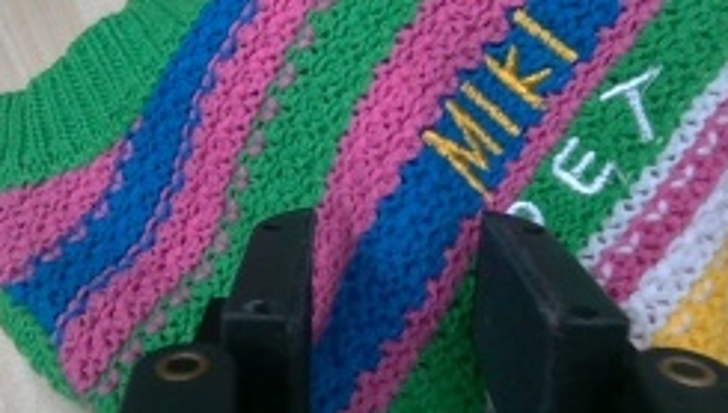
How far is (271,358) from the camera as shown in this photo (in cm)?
6.9

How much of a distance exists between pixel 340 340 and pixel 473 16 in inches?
2.13

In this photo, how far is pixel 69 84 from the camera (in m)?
0.130

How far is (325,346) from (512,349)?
27mm

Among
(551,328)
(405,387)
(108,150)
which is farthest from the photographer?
(108,150)

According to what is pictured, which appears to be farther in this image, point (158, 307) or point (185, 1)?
point (185, 1)

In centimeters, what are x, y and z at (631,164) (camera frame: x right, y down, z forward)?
(3.9, -0.6, 9.6)

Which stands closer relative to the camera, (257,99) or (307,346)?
(307,346)

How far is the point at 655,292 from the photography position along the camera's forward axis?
0.094 metres

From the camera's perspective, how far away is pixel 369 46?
10.4cm

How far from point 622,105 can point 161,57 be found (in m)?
0.083

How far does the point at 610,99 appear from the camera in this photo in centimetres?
9.9

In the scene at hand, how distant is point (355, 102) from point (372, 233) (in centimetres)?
2.1

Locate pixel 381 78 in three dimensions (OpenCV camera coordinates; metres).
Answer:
(0.003, -0.020, 0.102)

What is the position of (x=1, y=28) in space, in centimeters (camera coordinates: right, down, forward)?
(-9.3, -4.6, 16.1)

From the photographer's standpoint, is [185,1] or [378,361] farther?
[185,1]

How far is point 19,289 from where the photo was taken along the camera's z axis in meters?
0.105

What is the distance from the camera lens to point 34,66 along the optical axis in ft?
0.513

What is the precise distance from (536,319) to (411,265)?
26 millimetres

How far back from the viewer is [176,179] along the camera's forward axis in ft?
0.348

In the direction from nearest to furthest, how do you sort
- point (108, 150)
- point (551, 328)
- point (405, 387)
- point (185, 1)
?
point (551, 328) → point (405, 387) → point (108, 150) → point (185, 1)

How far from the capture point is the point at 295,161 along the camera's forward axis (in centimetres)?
10.2
